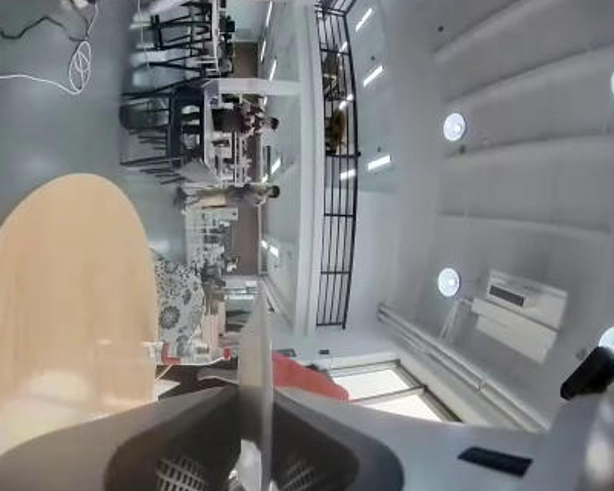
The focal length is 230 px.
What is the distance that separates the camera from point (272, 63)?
483.7cm

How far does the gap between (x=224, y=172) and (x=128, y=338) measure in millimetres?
4396

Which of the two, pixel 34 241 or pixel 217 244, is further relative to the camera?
pixel 217 244

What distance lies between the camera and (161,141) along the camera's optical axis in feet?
6.500

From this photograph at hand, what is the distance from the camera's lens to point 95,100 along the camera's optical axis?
100.5 cm

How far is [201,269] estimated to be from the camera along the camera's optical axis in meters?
5.693

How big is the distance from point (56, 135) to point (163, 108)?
143.2 cm

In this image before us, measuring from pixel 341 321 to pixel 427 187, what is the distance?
3.535 m

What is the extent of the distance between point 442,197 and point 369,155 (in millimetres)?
1851

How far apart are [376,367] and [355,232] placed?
2.766 metres

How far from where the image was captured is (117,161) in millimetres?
1395

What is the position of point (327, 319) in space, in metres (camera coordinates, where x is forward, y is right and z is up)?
(4.973, 0.490, -1.610)

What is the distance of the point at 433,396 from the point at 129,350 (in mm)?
4739

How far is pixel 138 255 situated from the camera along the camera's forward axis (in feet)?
1.444

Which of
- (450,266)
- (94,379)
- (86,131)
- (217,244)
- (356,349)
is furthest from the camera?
(217,244)

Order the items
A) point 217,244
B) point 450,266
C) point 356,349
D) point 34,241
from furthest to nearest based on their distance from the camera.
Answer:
point 217,244 > point 450,266 > point 356,349 > point 34,241

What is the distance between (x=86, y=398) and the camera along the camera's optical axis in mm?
185

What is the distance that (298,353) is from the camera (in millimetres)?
3928

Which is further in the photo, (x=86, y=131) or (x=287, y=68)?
(x=287, y=68)

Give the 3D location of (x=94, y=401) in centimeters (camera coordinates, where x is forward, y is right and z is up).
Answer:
(20.2, -30.4, -23.1)

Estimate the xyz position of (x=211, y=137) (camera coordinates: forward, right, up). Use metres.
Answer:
(2.015, -0.867, 1.066)

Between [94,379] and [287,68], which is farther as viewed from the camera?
[287,68]

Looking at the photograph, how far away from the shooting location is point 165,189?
2740mm
